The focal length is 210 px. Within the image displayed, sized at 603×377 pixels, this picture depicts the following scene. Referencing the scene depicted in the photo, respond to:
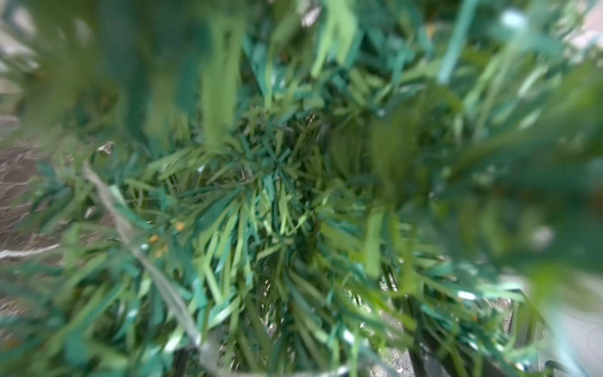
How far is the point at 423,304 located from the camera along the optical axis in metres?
0.094

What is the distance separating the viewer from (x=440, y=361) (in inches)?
2.78

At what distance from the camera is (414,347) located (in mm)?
84

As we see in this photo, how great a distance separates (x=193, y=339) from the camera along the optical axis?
0.278 feet

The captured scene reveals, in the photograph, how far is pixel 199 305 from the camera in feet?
0.297

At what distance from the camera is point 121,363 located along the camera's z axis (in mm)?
69

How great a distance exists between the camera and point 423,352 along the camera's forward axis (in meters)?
0.079

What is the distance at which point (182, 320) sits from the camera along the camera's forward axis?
0.083 meters
